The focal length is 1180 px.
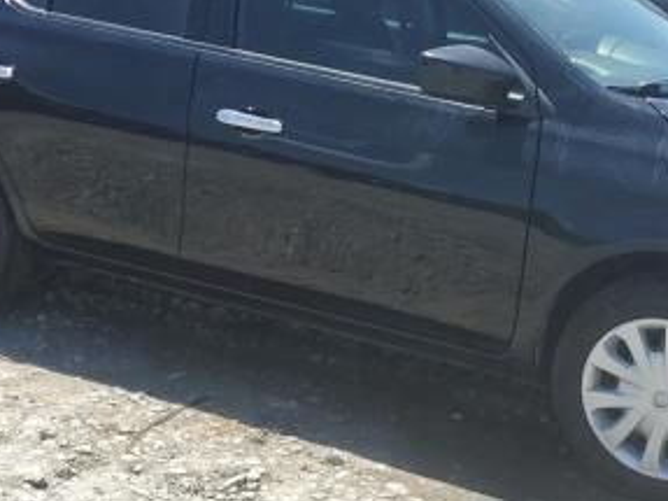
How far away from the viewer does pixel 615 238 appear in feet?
11.0

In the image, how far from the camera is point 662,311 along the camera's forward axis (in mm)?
3329

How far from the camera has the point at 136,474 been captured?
363 centimetres

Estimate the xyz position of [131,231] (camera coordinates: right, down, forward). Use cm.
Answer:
(-72, -7, 431)

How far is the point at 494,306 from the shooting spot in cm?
360

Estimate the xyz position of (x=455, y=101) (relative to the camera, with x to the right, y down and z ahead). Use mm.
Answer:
(372, -457, 3601)

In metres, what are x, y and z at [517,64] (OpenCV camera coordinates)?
(0.56, -0.57, 3.56)

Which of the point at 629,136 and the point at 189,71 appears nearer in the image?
the point at 629,136

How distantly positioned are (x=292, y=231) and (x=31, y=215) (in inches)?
46.8

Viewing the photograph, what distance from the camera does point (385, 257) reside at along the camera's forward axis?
148 inches

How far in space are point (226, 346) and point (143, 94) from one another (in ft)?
3.51

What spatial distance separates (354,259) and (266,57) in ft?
2.49

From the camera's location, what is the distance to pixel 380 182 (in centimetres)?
370

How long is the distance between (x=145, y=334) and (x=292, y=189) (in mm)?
1188

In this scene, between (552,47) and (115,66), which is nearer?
(552,47)

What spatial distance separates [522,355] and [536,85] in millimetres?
825

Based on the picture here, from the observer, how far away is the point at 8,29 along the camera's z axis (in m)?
4.51

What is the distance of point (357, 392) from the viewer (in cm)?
427

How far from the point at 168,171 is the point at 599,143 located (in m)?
1.53

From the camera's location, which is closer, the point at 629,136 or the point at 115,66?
the point at 629,136

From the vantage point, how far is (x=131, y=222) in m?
4.29
